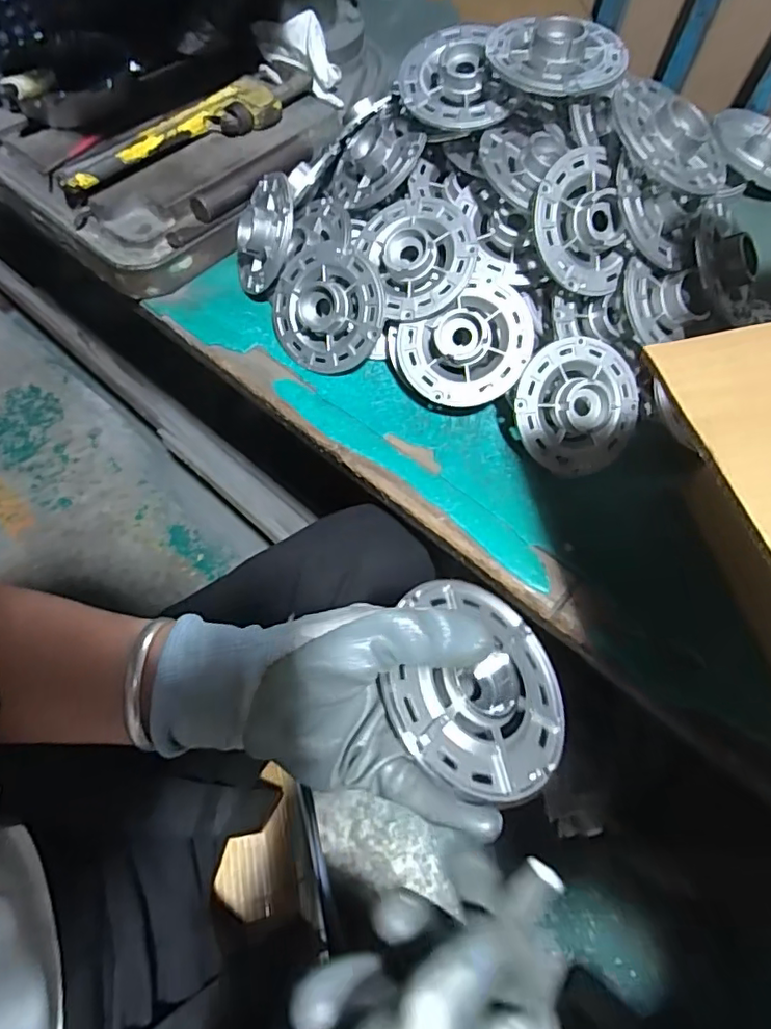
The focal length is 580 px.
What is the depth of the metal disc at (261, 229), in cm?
54.6
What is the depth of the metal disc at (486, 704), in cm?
30.7
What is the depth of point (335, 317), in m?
0.496
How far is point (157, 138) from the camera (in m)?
0.568
